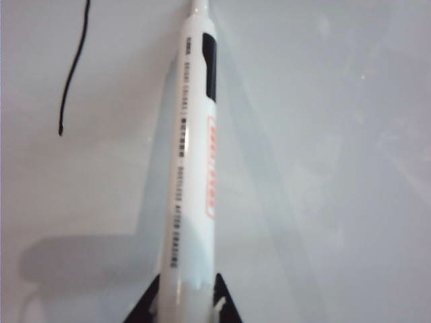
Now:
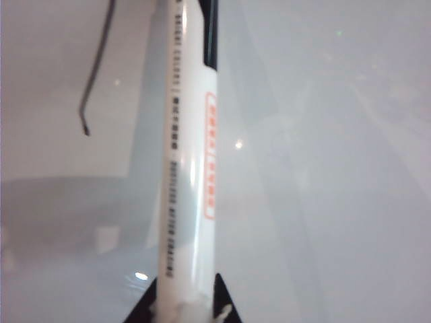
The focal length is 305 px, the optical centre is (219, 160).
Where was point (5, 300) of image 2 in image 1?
out of view
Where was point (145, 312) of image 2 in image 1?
on the gripper
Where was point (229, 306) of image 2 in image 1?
on the gripper
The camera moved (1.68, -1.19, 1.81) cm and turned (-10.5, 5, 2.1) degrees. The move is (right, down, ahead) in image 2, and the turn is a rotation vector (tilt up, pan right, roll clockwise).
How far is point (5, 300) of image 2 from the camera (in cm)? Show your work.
Same point in image 1: out of view, so can't triangulate
Depth ≈ 24.6 cm
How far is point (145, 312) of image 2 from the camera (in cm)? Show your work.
Same point in image 1: it moves with the camera, so can't triangulate
Depth ≈ 8.0 cm
